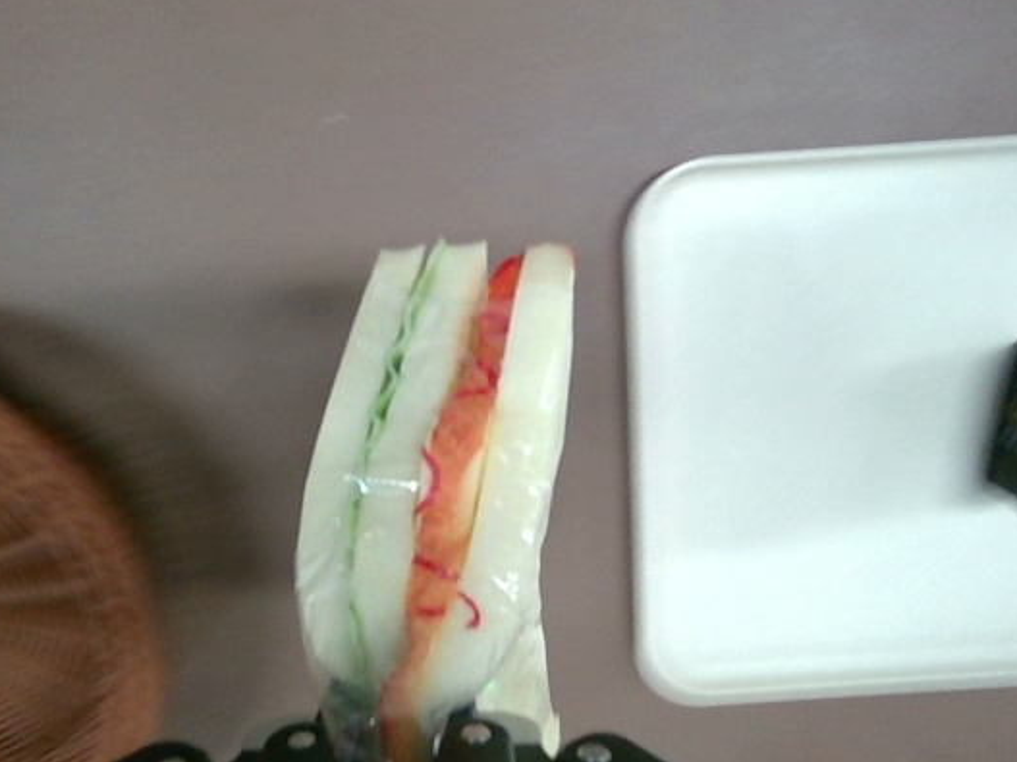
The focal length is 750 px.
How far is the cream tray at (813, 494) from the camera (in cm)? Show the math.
Physical span ≈ 27.5 cm
Opposite edges: (871, 146), (884, 692)
Apparent span = √((884 - 871)² + (692 - 146)²) = 546 px
Distance from the camera = focal length · physical span / apparent span = 750 · 27.5 / 546 = 37.8 cm
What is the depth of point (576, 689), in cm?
39.4
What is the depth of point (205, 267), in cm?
34.1
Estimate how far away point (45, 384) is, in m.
0.35
